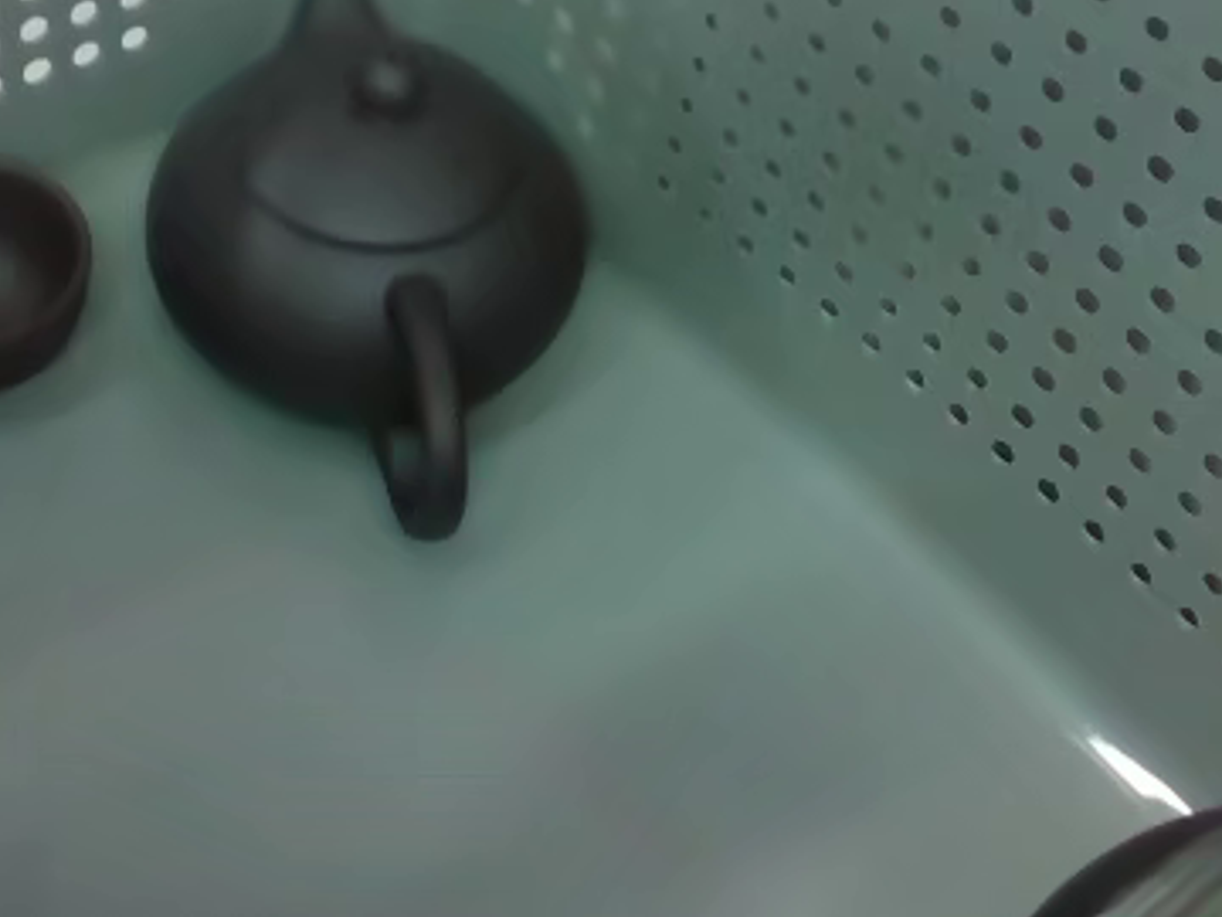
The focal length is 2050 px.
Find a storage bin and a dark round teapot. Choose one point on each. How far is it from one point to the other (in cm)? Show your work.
Storage bin: at (1040, 443), depth ≈ 35.0 cm
Dark round teapot: at (361, 215), depth ≈ 35.9 cm
Gap in the image plane ≈ 12.2 cm
Depth gap = 35.9 − 35.0 = 0.9 cm
Distance = √(gap in the image plane² + depth gap²) = √(12.2² + 0.9²) = 12.2 cm
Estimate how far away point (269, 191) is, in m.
0.361
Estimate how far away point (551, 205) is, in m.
0.381
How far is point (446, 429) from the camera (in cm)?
34.6
